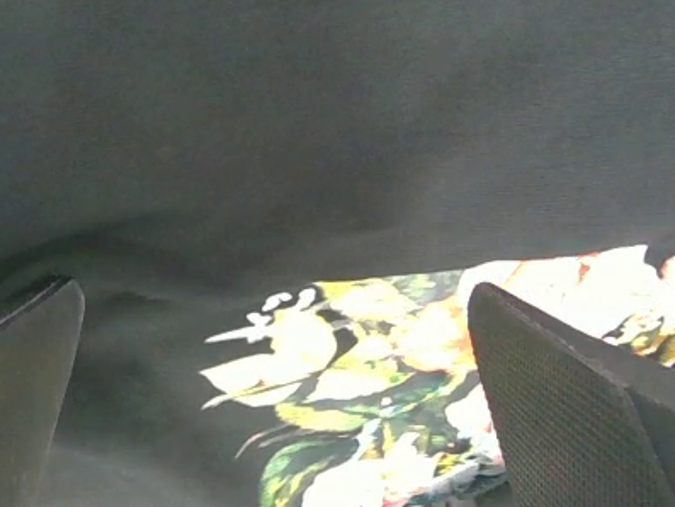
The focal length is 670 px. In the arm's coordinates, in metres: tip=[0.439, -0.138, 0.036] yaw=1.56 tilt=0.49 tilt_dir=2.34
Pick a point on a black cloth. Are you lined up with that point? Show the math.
Black cloth: pixel (196, 58)
Spot straight below the gripper: (246, 255)
Gap right in the picture ~ -0.011 m
Gap up in the picture ~ 0.051 m
Picture right, in the arm's axes = (cos(yaw), sin(yaw)) = (cos(1.56), sin(1.56)) = (0.011, 1.000)
Picture up, in the arm's axes = (-sin(yaw), cos(yaw)) = (-1.000, 0.011)
Move = gap right * picture right + gap up * picture up = -0.011 * (0.011, 1.000) + 0.051 * (-1.000, 0.011) = (-0.051, -0.010) m
Target = tip + move = (0.439, -0.138) + (-0.051, -0.010) = (0.388, -0.148) m
Distance to move = sqrt((-0.051)**2 + (-0.010)**2) = 0.052 m
Lined up (within 0.02 m)? 0.052 >= 0.02, so no
